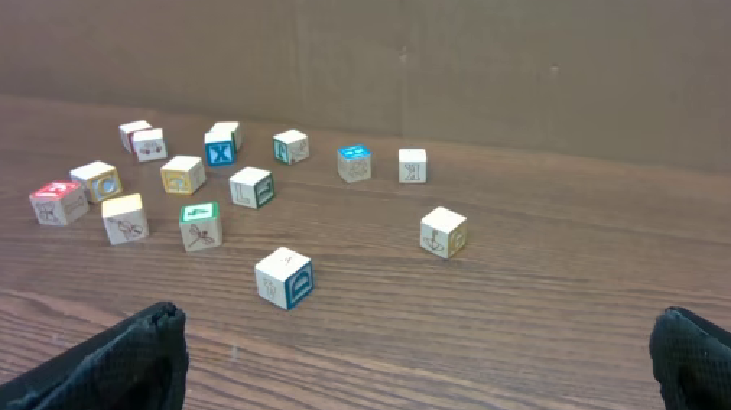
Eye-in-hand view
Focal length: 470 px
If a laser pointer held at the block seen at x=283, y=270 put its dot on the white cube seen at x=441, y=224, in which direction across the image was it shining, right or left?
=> Right.
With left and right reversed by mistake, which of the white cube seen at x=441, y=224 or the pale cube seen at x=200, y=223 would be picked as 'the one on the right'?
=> The pale cube.
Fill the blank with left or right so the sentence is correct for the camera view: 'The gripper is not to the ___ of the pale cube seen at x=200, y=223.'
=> Left.
